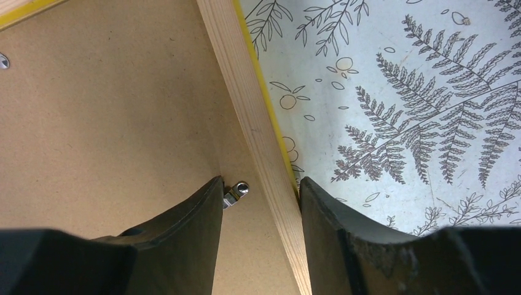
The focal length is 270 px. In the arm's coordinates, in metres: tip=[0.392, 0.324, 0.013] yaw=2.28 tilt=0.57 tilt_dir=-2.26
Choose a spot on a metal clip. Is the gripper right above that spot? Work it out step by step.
Metal clip: at (239, 190)
Spot straight below the gripper: (261, 183)
Gap right in the image: about -0.013 m
Gap up in the image: about -0.006 m
Image right, in the arm's axes = (cos(yaw), sin(yaw)) = (cos(2.28), sin(2.28)) = (-0.651, 0.759)
Image up, in the arm's axes = (-sin(yaw), cos(yaw)) = (-0.759, -0.651)
Move = gap right * image right + gap up * image up = -0.013 * (-0.651, 0.759) + (-0.006) * (-0.759, -0.651) = (0.013, -0.006) m
Target = tip + move = (0.392, 0.324) + (0.013, -0.006) = (0.405, 0.318) m
Length of the move = sqrt(0.013^2 + (-0.006)^2) = 0.014 m
Lined up (within 0.02 m)? 0.014 < 0.02, so yes
